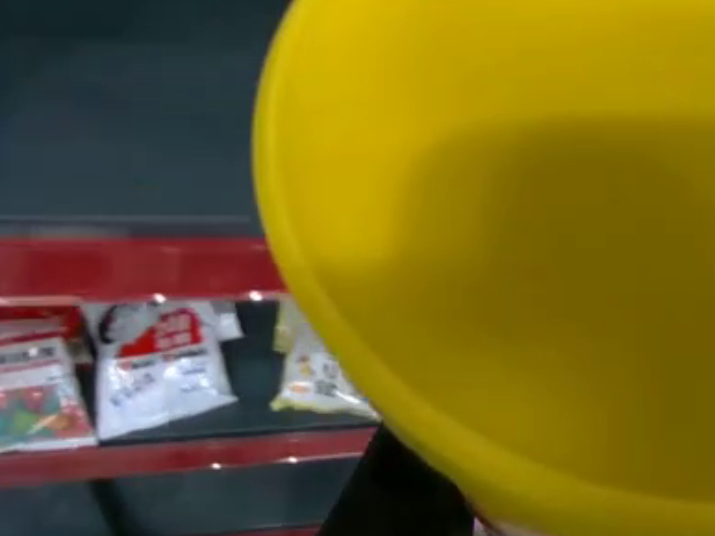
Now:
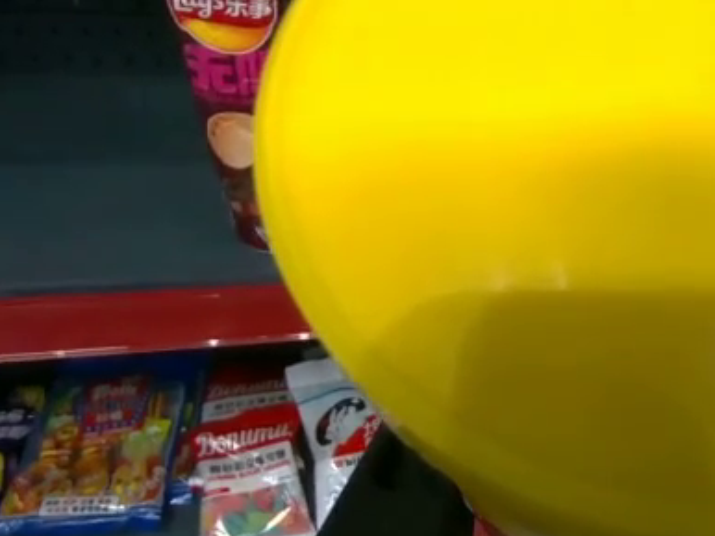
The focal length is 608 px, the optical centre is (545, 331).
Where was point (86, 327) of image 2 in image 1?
out of view
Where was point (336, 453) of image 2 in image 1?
[119, 354]
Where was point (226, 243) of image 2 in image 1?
out of view
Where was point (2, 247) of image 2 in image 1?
out of view
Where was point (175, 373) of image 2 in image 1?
out of view
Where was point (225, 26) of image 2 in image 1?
out of view
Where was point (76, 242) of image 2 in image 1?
out of view
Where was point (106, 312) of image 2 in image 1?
out of view
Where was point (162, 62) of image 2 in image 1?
out of view
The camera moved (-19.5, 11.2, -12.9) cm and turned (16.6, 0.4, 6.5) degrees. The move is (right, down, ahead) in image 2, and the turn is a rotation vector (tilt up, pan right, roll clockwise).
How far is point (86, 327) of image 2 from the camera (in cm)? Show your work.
Same point in image 1: out of view, so can't triangulate
Depth by eye ≈ 38.0 cm
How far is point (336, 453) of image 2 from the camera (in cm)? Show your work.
Same point in image 1: (119, 354)
Lens distortion: small
With the camera's turn undone = (119, 354) rotated by (-16.6, -0.4, -6.5) degrees = (99, 591)
Parallax in x = 99 - 336 = -237 px
Pixels from centre = 99 - 545 = -446 px
Depth = (focal length × move right - pixels from centre × move ahead) / parallax = (608 × (-19.5) - (-446) × (-12.9)) / (-237) = (-11856 - 5753.4) / (-237) = -17609.4 / (-237) = 74.3 cm
